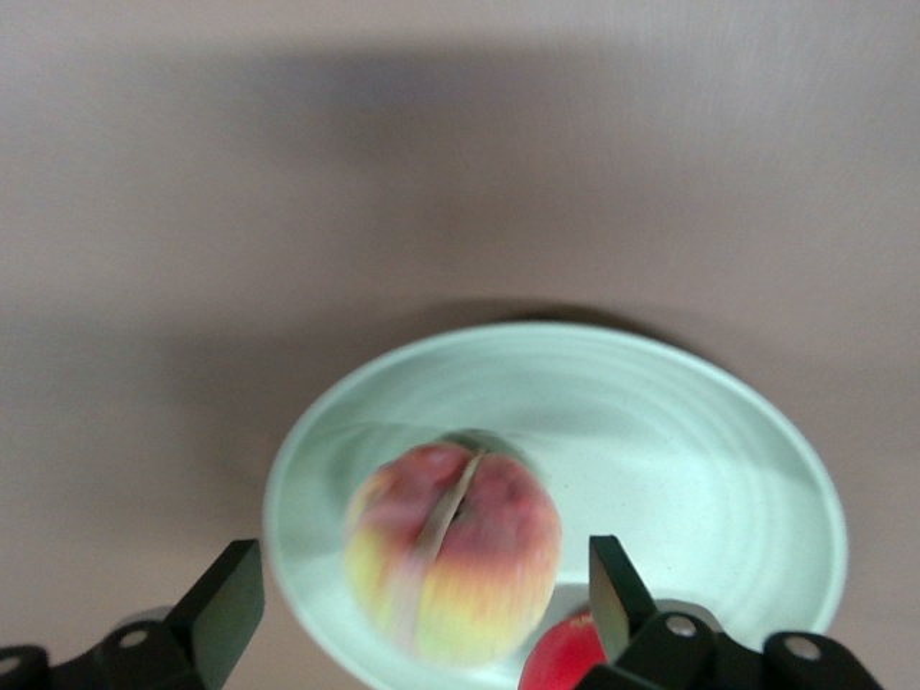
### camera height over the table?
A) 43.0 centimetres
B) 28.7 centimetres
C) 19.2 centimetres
C

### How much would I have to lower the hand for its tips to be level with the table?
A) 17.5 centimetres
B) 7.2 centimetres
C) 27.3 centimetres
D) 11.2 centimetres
B

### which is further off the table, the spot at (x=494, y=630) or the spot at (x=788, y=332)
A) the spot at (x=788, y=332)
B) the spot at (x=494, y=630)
B

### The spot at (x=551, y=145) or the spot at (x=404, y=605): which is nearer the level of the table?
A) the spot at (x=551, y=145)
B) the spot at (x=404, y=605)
A

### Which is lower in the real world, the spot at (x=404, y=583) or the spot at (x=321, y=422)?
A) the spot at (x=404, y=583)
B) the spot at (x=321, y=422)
B

